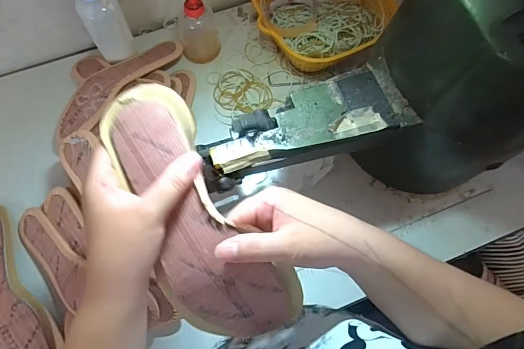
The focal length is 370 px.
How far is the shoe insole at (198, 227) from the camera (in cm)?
31.4
